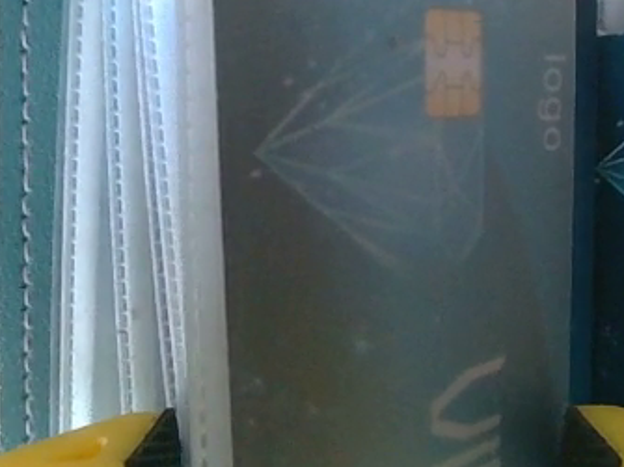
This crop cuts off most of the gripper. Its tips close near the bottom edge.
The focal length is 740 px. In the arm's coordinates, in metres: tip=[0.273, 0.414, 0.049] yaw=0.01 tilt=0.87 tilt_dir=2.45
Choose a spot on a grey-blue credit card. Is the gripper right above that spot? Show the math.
Grey-blue credit card: at (392, 263)
Going straight down, the gripper lands at: (369, 448)
Offset right in the image ≈ 0.013 m
Offset up in the image ≈ 0.024 m
Image right, in the arm's axes = (cos(yaw), sin(yaw)) = (cos(0.01), sin(0.01)) = (1.000, 0.010)
Image up, in the arm's axes = (-sin(yaw), cos(yaw)) = (-0.010, 1.000)
Move = offset right × image right + offset up × image up = 0.013 × (1.000, 0.010) + 0.024 × (-0.010, 1.000) = (0.013, 0.024) m
Target = tip + move = (0.273, 0.414) + (0.013, 0.024) = (0.286, 0.438) m
Length of the move = √(0.013² + 0.024²) = 0.027 m
Lined up (within 0.02 m)? 0.027 ≥ 0.02, so no
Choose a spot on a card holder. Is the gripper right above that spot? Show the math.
Card holder: at (38, 151)
Going straight down, the gripper lands at: (369, 448)
Offset right in the image ≈ -0.022 m
Offset up in the image ≈ 0.037 m
Image right, in the arm's axes = (cos(yaw), sin(yaw)) = (cos(0.01), sin(0.01)) = (1.000, 0.010)
Image up, in the arm's axes = (-sin(yaw), cos(yaw)) = (-0.010, 1.000)
Move = offset right × image right + offset up × image up = -0.022 × (1.000, 0.010) + 0.037 × (-0.010, 1.000) = (-0.022, 0.037) m
Target = tip + move = (0.273, 0.414) + (-0.022, 0.037) = (0.251, 0.451) m
Length of the move = √((-0.022)² + 0.037²) = 0.043 m
Lined up (within 0.02 m)? 0.043 ≥ 0.02, so no
